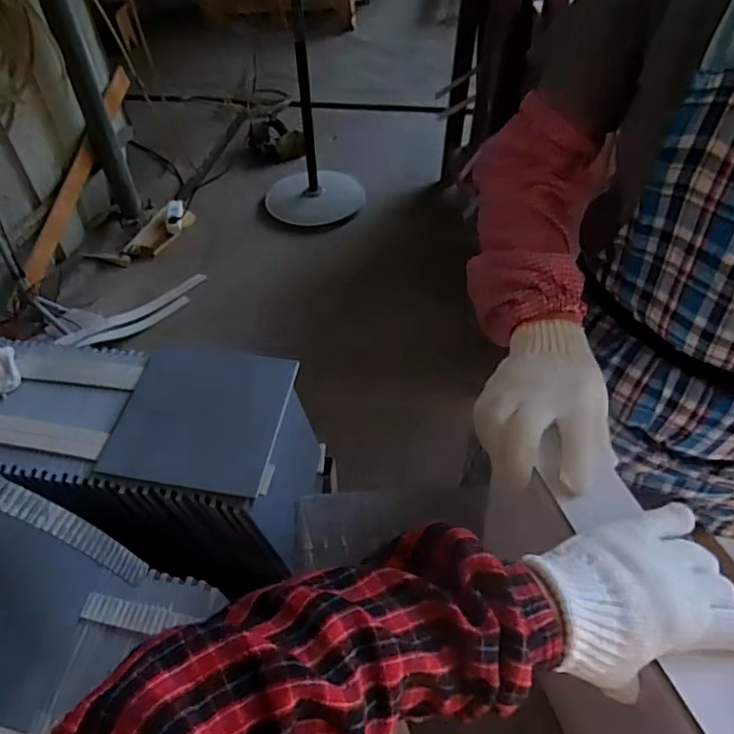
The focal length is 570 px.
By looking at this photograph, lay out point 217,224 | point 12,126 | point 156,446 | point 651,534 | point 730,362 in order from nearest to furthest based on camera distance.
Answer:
1. point 651,534
2. point 730,362
3. point 156,446
4. point 12,126
5. point 217,224

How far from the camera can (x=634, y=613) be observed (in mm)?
346

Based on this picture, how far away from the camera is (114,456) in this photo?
0.966 metres

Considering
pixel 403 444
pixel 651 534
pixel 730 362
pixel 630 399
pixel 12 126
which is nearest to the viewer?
pixel 651 534

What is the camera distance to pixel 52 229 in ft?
6.096

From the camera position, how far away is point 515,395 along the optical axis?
478 mm

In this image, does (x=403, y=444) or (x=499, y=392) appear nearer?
(x=499, y=392)

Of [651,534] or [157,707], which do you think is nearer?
[157,707]

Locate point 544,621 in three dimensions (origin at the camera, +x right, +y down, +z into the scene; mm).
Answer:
(98, 143, 325)

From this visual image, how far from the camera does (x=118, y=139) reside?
2.045m

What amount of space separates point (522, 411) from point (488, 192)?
0.250 metres

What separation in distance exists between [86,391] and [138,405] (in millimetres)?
150

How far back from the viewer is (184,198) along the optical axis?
220.3 cm

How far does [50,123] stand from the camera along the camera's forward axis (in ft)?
5.782

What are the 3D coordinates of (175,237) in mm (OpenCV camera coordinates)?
(-725, -485, 2097)

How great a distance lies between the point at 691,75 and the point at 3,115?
185.0cm

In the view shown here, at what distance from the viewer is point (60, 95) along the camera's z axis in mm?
1762

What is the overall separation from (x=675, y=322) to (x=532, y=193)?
0.584 ft

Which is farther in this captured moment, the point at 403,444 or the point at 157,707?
the point at 403,444

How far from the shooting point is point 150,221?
2118 mm

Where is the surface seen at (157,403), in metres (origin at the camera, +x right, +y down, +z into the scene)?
(-0.402, 0.072, 1.050)

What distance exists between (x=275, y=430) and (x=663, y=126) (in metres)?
0.734

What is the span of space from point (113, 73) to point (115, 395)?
1.438 meters
